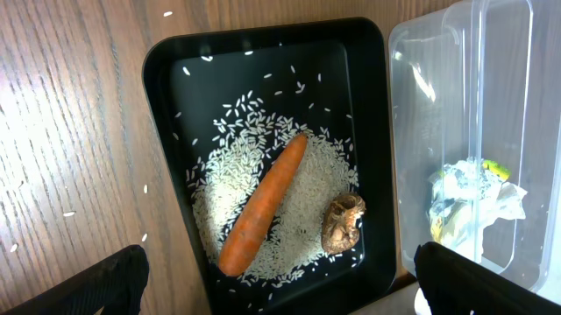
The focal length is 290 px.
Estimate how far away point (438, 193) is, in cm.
33.2
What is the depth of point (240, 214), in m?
0.252
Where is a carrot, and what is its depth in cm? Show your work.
Location: (246, 236)
Opposite edges: (227, 275), (297, 135)
Size in the image = sqrt((297 - 227)^2 + (275 - 135)^2) = 157 px
Actual size: about 13.2 cm
Depth = focal length * actual size / size in the image = 290 * 13.2 / 157 = 24.4 cm
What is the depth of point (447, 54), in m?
0.310
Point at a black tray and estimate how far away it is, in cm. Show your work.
Location: (334, 48)
Opposite edges: (174, 183), (390, 161)
Size in the image = sqrt((390 - 174)^2 + (183 - 161)^2) = 217 px
Actual size: about 19.0 cm
Depth = focal length * actual size / size in the image = 290 * 19.0 / 217 = 25.4 cm
